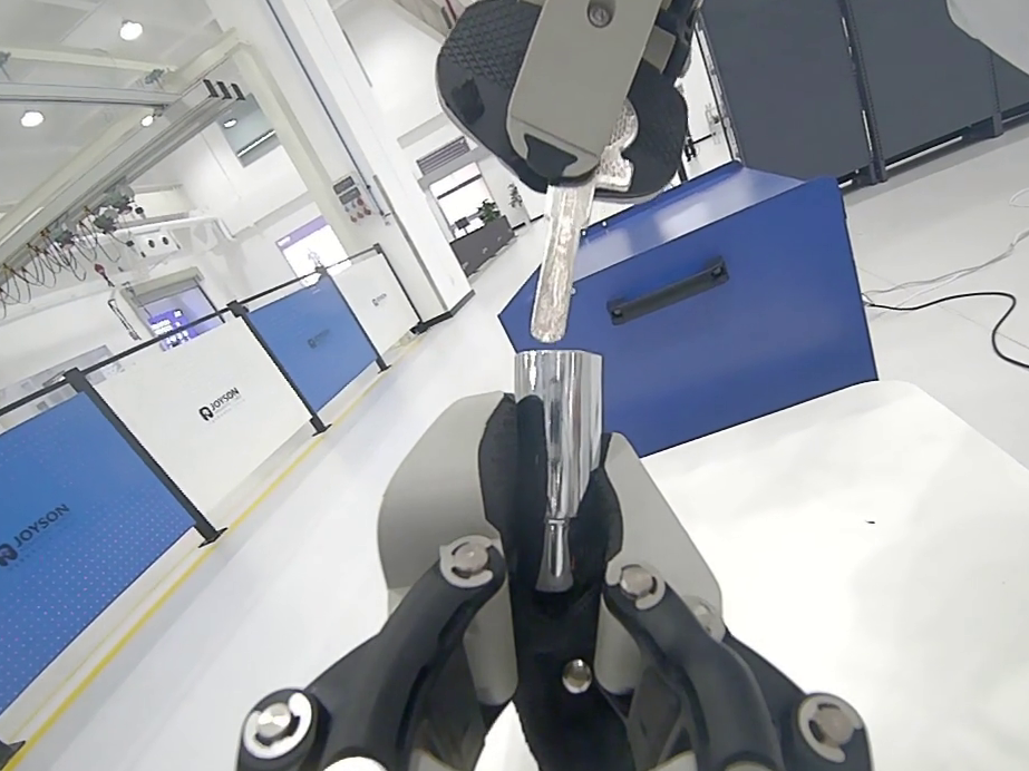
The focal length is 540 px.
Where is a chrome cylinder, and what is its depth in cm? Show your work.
Location: (568, 379)
Edges: (557, 349), (563, 591)
Size in the image = sqrt((563 - 557)^2 + (591 - 349)^2) = 242 px
Real size ≈ 5.0 cm
Depth = focal length * real size / size in the image = 540 * 5.0 / 242 = 11.2 cm
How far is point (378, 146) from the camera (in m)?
5.172
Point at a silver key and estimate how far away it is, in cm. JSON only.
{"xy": [572, 204], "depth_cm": 11.8}
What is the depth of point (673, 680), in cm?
7.4
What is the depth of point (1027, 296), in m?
1.685
